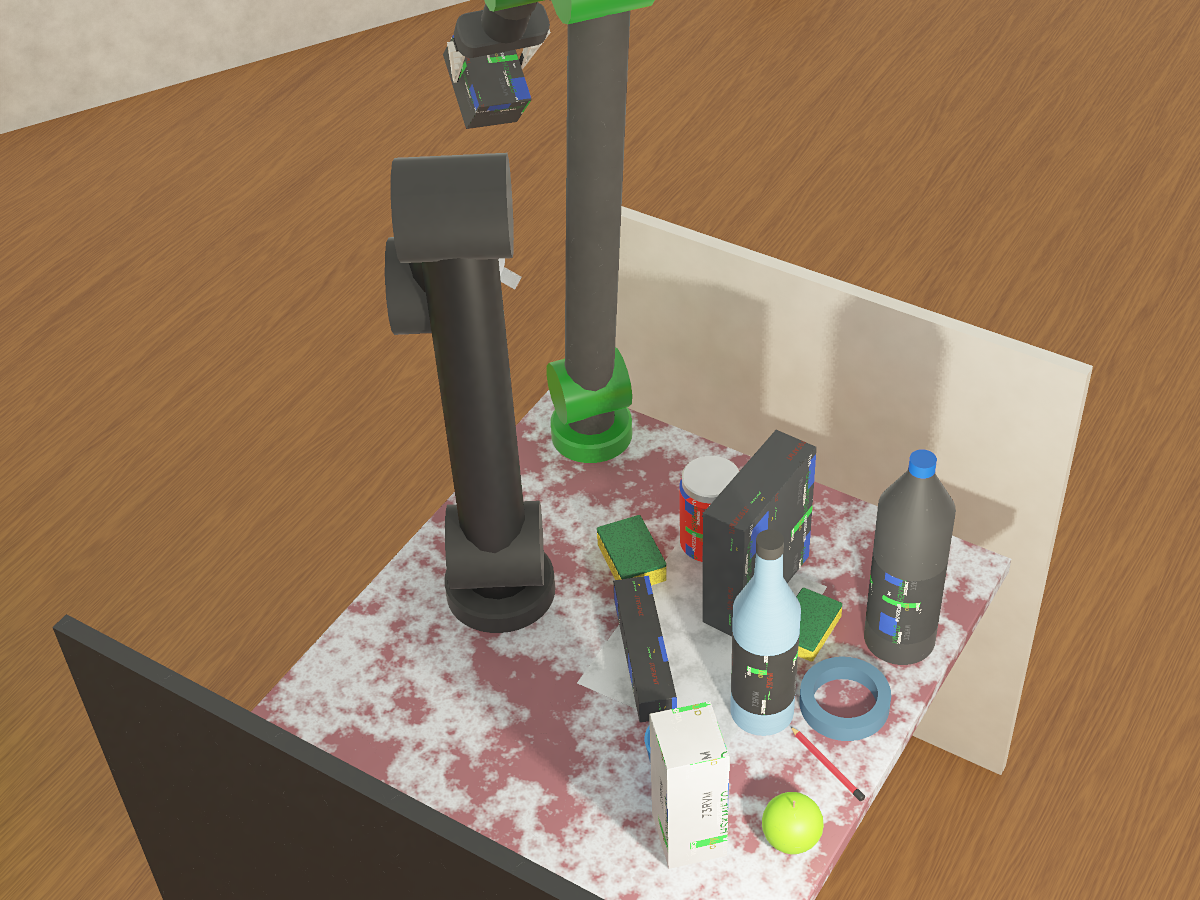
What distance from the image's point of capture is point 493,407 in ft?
6.294

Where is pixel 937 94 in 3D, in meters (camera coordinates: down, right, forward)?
(-0.864, 0.820, 4.178)

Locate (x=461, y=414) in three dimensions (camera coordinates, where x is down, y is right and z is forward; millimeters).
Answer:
(-40, -155, 1922)

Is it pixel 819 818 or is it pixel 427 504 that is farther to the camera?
pixel 427 504

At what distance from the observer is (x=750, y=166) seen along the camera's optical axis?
3.994 meters

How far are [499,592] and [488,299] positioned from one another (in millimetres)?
472

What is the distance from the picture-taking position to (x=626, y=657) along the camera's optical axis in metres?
2.114

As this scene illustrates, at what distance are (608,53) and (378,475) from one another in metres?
1.616

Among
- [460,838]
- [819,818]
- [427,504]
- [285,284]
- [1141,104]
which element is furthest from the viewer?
[1141,104]

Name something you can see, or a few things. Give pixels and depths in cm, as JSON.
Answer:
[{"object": "sponge", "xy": [631, 550], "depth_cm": 220.4}, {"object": "bottle", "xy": [909, 564], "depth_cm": 197.1}]

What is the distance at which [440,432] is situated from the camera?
3393 mm

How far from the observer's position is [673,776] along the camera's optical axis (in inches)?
70.30

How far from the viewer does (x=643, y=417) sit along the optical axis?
2430 mm

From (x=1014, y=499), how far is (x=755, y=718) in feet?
1.917

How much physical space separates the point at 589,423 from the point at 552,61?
7.290 ft

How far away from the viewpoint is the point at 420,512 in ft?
10.625

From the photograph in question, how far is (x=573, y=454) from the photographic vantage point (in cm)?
235.9

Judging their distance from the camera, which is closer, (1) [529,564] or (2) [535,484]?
(1) [529,564]
